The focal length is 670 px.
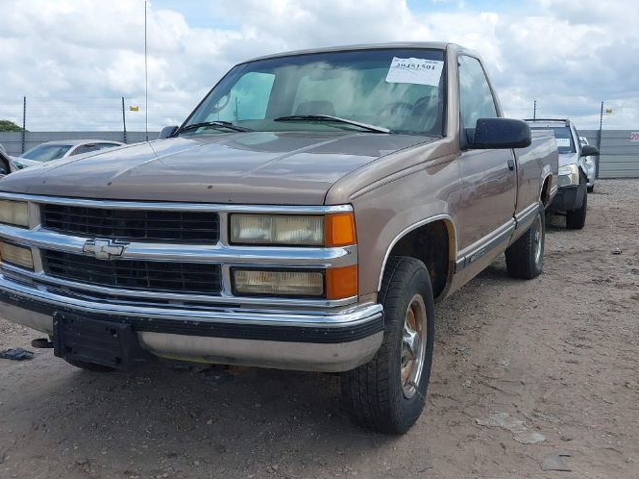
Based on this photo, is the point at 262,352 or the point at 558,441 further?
the point at 558,441

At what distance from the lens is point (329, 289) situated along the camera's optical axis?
8.26 ft

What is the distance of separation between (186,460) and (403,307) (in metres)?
1.17

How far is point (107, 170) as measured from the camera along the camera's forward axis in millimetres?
2938

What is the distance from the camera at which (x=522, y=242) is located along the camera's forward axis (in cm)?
613

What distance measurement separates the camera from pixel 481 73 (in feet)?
16.2

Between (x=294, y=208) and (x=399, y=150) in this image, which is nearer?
(x=294, y=208)

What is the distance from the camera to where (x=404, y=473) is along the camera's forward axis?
2.86 m

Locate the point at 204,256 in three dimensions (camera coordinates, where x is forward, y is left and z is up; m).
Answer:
(2.57, 0.44, -0.06)

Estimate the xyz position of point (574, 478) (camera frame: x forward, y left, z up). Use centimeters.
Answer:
(280, -105, -98)

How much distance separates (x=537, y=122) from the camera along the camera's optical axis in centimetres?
1153

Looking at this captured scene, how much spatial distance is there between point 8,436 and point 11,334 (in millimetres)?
1827

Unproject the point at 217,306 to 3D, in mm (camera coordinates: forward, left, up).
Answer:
(2617, 397, -260)

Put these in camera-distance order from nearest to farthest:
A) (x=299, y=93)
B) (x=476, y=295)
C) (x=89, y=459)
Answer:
(x=89, y=459) → (x=299, y=93) → (x=476, y=295)

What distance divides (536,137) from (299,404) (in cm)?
380

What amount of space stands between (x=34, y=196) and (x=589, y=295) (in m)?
4.46

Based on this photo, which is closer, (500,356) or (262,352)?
(262,352)

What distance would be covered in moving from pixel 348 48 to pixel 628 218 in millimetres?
8448

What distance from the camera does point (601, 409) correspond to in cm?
346

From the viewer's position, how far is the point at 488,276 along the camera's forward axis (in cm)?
654

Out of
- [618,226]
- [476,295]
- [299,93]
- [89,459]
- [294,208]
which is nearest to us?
[294,208]

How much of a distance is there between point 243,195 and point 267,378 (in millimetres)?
1618

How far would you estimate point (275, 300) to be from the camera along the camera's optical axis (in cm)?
255
